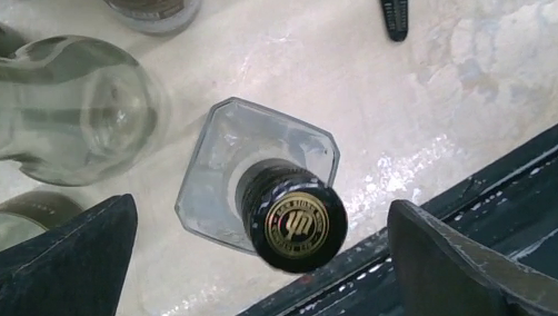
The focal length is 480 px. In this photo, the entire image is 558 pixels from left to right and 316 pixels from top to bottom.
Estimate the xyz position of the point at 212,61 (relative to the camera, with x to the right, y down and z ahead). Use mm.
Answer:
(-56, -81, 401)

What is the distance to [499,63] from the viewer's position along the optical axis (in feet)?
1.46

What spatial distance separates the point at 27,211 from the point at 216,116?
161mm

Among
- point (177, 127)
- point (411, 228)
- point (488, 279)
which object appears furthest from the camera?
point (177, 127)

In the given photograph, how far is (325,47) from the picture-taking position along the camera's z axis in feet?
1.36

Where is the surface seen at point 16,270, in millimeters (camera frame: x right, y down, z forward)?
(-47, 20, 88)

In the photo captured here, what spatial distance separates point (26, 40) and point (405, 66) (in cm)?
32.0

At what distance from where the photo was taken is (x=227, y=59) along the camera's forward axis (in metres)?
0.40

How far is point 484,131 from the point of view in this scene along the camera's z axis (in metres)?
0.45

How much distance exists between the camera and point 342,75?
1.379 feet

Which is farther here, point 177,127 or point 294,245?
point 177,127

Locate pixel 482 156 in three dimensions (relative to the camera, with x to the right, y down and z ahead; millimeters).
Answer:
(193, -2, 450)

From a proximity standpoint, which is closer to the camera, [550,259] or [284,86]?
[284,86]

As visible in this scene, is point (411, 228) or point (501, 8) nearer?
point (411, 228)

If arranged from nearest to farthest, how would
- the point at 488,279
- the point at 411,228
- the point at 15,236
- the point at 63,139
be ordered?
the point at 488,279
the point at 411,228
the point at 63,139
the point at 15,236

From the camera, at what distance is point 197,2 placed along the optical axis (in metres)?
0.34

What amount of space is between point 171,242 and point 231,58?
0.533 feet

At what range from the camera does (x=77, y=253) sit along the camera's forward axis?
0.349ft

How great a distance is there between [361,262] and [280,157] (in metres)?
0.26

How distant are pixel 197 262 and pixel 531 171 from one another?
0.33 m

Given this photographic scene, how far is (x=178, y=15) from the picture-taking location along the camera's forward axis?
31.9 centimetres

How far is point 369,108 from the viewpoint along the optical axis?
427mm

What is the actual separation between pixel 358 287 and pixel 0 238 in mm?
294
